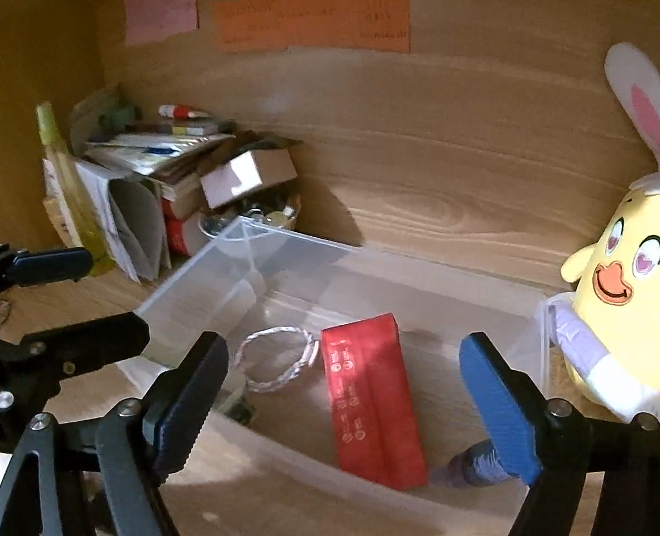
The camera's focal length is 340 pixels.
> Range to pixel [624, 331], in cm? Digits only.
15.5
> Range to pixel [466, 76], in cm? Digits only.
23.6
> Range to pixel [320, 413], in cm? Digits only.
23.4
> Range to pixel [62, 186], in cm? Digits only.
28.5
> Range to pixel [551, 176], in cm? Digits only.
25.1
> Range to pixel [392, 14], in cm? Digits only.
22.7
